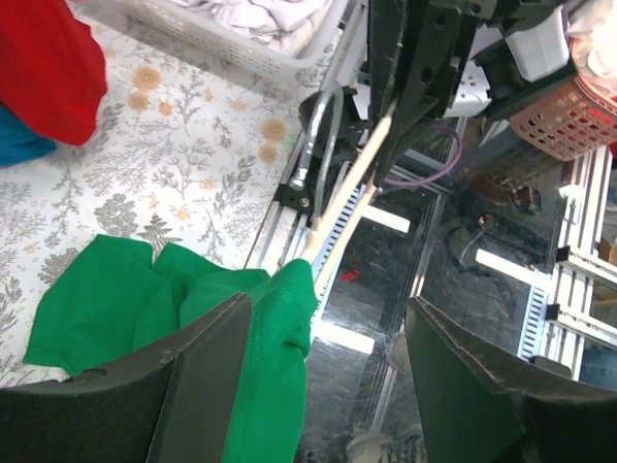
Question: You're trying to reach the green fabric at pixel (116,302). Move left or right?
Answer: left

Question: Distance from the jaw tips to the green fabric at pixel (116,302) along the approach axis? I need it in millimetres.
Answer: 188mm

